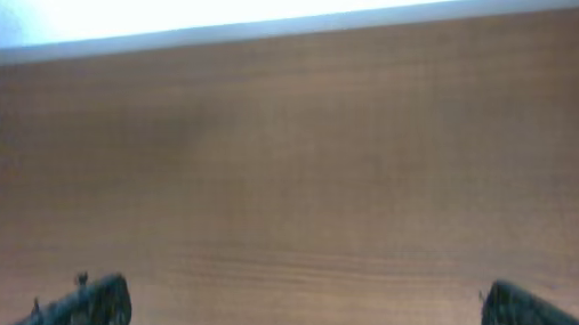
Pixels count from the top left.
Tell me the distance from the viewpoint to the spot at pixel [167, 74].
646 mm
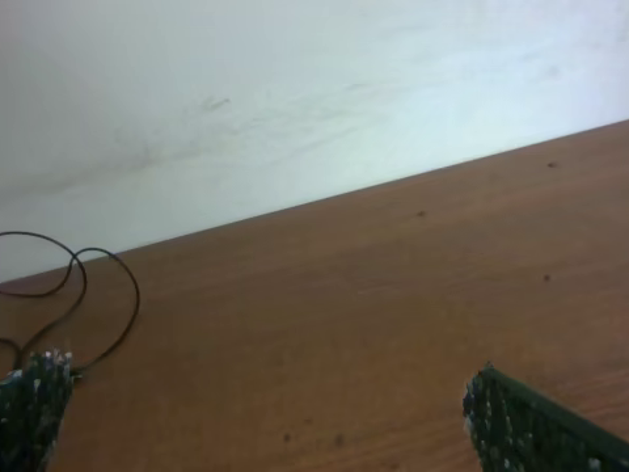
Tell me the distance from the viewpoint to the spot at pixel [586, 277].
393 mm
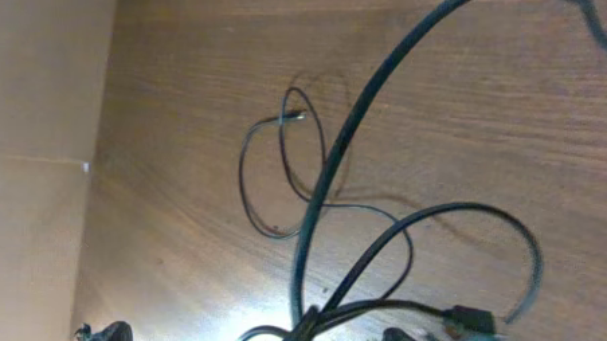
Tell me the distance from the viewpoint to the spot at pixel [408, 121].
370 mm
